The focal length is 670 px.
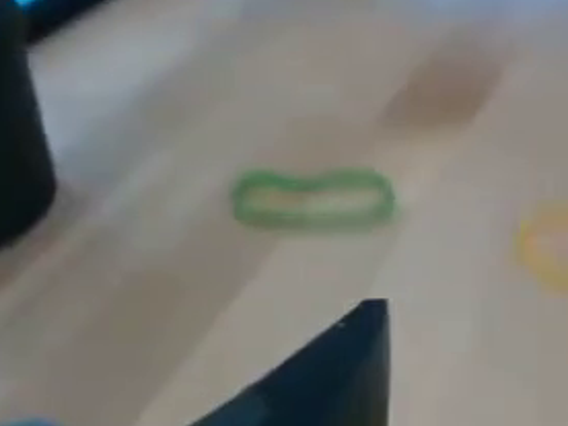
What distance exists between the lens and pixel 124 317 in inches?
10.87

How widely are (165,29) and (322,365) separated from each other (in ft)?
1.338

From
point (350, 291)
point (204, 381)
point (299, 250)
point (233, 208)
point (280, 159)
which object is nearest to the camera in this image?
point (204, 381)

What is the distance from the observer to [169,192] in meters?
0.330

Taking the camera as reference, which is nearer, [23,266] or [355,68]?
[23,266]

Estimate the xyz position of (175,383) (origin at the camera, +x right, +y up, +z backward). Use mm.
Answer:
(-37, -61, -248)

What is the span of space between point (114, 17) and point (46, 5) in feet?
0.135

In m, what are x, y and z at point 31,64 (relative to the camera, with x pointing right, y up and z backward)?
(-0.151, 0.091, -0.443)

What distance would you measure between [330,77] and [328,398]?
33.1 cm

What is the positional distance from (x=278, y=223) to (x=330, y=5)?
21.3 centimetres

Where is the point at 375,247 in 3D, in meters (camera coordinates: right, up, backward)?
(0.039, -0.015, -0.282)

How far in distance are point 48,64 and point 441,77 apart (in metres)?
0.241

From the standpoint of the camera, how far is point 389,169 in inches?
12.51

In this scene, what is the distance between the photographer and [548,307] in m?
0.243

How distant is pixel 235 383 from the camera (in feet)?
0.801

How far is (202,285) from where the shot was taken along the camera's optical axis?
282 mm

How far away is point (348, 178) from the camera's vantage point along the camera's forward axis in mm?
318

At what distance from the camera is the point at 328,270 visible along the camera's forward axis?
10.88 inches

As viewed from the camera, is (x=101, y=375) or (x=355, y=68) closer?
(x=101, y=375)

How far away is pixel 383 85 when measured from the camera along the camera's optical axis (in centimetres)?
37.2

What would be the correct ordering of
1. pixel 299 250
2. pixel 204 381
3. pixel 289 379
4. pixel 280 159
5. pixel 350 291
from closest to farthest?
pixel 289 379
pixel 204 381
pixel 350 291
pixel 299 250
pixel 280 159

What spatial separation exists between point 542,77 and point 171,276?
0.745ft

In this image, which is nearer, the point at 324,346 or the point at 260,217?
the point at 324,346
